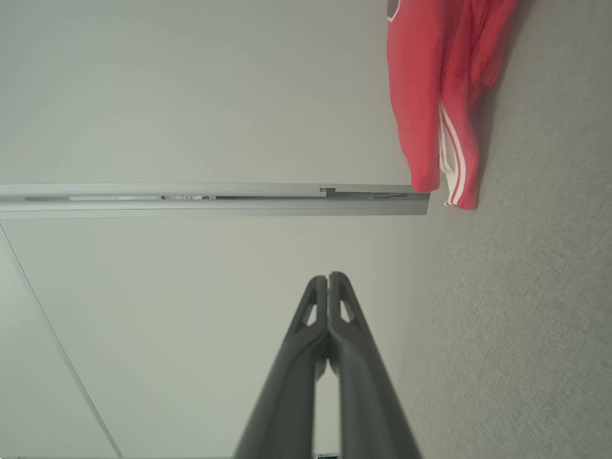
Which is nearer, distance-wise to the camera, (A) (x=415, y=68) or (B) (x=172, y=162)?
(A) (x=415, y=68)

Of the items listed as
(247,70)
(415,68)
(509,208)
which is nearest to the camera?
(509,208)

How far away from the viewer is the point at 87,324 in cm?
86.2

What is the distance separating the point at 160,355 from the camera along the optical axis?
885 mm

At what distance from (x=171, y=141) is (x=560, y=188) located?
69.3 cm

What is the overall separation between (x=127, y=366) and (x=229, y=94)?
792mm

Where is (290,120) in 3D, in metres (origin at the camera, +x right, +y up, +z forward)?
(-0.031, 0.220, 0.665)

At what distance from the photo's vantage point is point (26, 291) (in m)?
0.828

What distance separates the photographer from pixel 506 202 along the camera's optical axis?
21.5 cm

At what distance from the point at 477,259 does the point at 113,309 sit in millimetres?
898

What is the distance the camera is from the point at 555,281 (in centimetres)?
16.5

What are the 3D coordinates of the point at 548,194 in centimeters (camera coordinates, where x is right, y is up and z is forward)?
(14.2, 2.1, 17.8)

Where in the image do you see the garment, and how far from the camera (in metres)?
[435,95], 0.261 metres

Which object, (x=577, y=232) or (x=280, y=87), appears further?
(x=280, y=87)

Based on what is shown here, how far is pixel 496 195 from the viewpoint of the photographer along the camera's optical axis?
228 mm

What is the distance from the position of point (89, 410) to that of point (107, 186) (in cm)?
73.5

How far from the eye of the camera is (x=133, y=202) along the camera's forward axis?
2.433 ft

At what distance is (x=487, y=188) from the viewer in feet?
0.785
